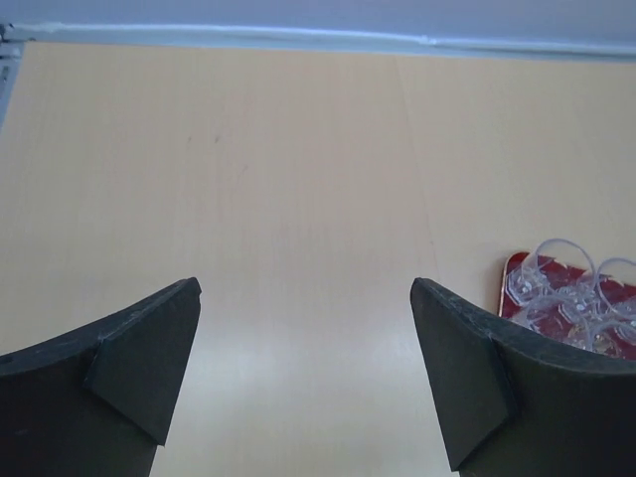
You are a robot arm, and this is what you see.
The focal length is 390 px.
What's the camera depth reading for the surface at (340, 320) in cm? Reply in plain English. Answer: 40.8 centimetres.
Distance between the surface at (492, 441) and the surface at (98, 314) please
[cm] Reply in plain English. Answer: My estimate is 39.7 centimetres.
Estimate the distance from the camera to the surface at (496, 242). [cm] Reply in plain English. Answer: I'd say 46.4 centimetres.
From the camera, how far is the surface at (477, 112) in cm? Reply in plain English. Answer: Approximately 54.3 centimetres.
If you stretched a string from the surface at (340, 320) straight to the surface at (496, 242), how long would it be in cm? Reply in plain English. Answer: Straight line: 21.4 centimetres.
